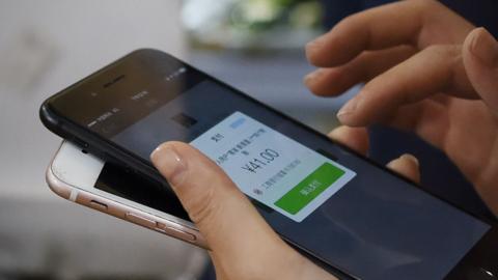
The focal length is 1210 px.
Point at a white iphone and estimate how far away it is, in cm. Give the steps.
Pixel: (118, 194)
Edge pixels: (52, 161), (205, 244)
Size in pixels = √((205 − 52)² + (244 − 161)²) = 174 px
Real size ≈ 7.3 cm
Depth = focal length × real size ÷ size in pixels = 1210 × 7.3 ÷ 174 = 50.8 cm
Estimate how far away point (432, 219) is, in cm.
53.2
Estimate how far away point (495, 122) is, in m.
0.57
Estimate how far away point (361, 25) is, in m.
0.58
